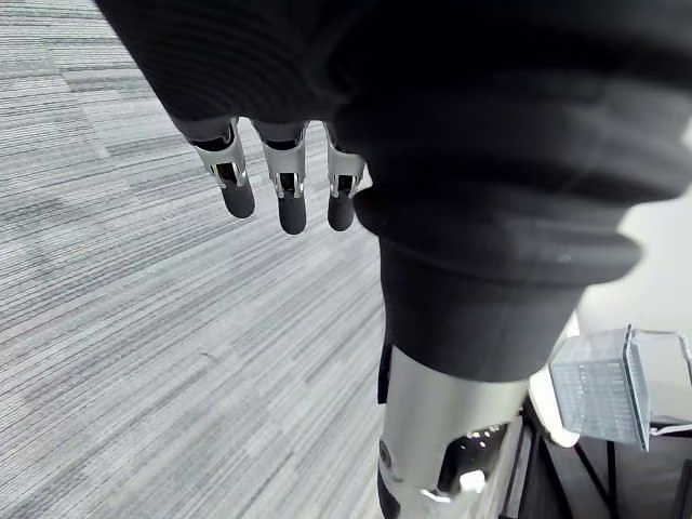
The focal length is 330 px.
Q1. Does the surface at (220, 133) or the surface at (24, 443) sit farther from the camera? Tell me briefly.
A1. The surface at (24, 443), by depth.

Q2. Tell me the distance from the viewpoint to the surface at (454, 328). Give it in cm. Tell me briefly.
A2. About 6.4 centimetres from the camera.

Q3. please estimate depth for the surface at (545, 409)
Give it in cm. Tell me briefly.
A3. Around 97.4 centimetres.

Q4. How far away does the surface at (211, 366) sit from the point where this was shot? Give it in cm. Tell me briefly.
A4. I'd estimate 65.6 centimetres.

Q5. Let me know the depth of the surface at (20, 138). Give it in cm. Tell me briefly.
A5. Maybe 52.0 centimetres.

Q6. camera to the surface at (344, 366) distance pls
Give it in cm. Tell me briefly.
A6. The depth is 90.3 centimetres.

